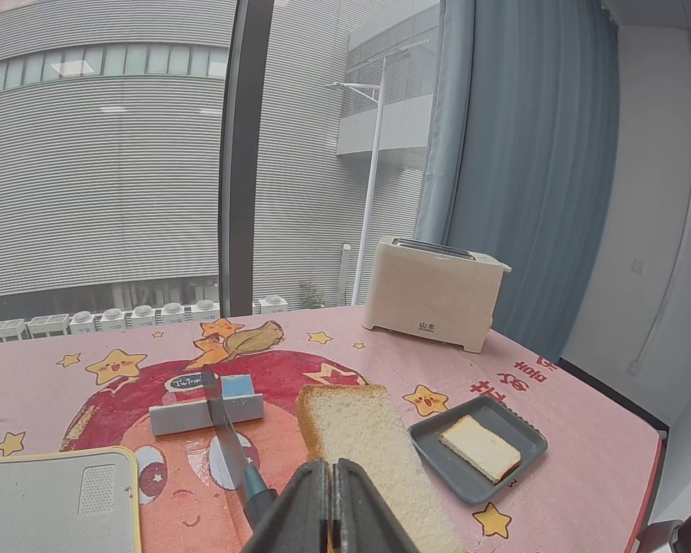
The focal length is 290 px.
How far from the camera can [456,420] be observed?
12.19 inches

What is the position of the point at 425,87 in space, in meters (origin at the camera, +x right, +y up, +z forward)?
(0.276, 0.646, 0.906)

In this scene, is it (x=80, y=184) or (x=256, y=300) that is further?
(x=256, y=300)

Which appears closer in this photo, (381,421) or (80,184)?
(381,421)

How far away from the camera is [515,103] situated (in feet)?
2.59

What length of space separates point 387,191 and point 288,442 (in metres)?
0.86

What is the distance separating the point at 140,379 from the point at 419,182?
3.269 feet

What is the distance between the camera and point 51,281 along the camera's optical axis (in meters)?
0.54

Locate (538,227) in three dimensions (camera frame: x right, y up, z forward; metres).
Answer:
(0.885, 0.246, 1.223)

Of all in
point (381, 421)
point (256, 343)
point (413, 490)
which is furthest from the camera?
point (256, 343)

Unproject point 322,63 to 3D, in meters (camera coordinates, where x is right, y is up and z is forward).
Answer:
(-0.054, 0.607, 0.741)

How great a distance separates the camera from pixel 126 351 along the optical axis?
1.148 feet

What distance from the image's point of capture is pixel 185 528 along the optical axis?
0.15m

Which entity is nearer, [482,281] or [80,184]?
[482,281]

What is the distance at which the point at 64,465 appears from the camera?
0.511 ft

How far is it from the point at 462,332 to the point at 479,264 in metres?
0.12

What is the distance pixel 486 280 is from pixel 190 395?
1.565ft

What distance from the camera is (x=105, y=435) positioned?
207mm

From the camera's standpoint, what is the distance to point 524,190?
1095mm

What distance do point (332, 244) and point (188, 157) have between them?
0.48 m

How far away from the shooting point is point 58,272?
21.53 inches

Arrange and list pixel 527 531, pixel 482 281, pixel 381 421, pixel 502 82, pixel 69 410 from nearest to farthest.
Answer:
pixel 381 421, pixel 527 531, pixel 69 410, pixel 482 281, pixel 502 82

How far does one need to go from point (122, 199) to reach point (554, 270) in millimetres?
1871
